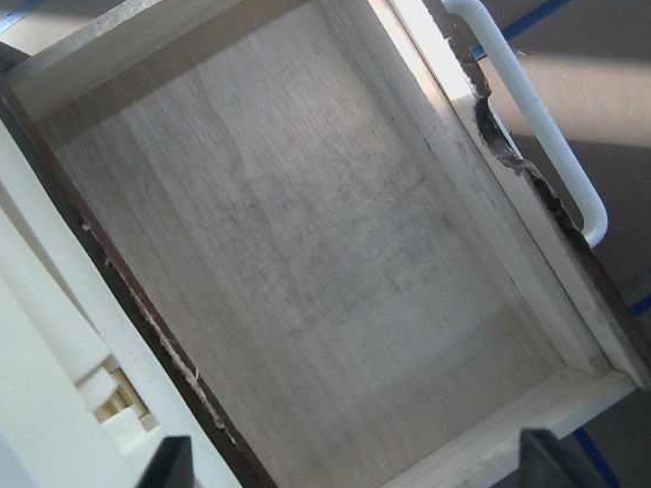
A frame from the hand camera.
Projected onto the approach axis, the distance from the fingertips to the white bar handle at (463, 4) comes to 6.0 inches.
Relative to the gripper, the white bar handle at (463, 4) is on the right.
